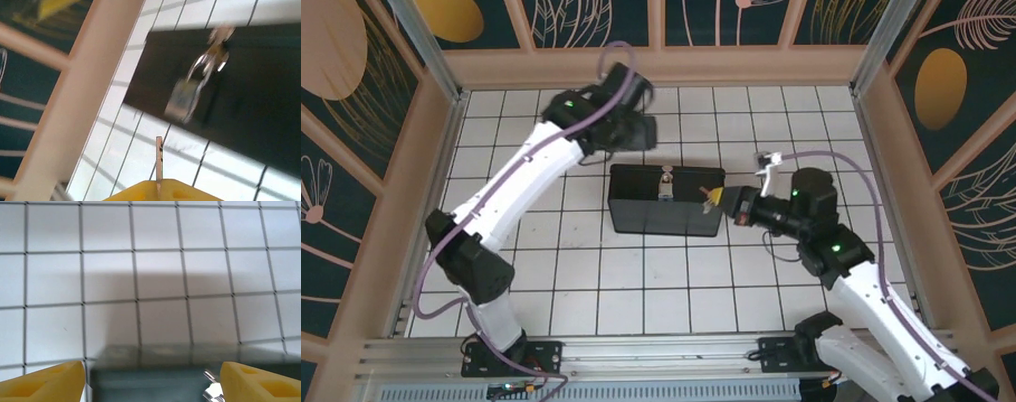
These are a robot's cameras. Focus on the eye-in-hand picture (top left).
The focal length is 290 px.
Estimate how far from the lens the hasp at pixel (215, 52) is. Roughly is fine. 21 centimeters.
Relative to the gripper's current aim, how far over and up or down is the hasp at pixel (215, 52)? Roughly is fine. 4 centimeters right; 0 centimeters up.
